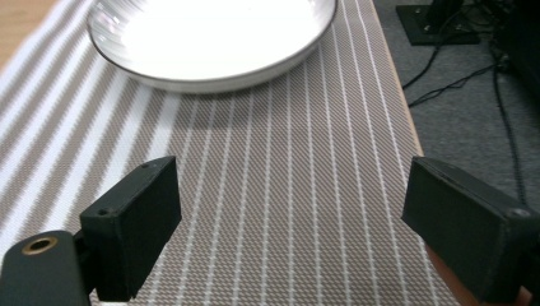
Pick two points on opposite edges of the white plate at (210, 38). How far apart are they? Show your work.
Real span ~ 14.2 cm
Edge pixels: (96, 46), (312, 46)
Span in pixels = 312 - 96 = 216 px
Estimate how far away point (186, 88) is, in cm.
16.5
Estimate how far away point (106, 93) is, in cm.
20.2
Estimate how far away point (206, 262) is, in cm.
13.5
